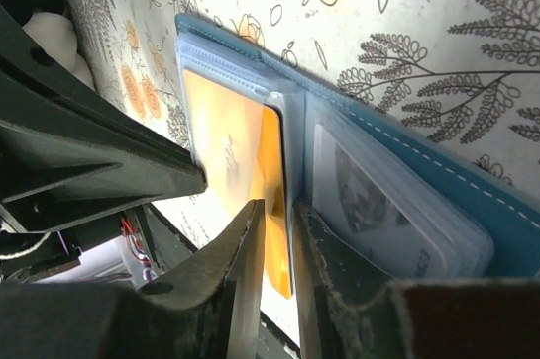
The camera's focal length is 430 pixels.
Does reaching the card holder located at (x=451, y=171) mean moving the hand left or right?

Right

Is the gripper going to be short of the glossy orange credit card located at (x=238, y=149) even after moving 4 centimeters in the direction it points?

No

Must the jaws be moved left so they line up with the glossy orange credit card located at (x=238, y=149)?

Yes

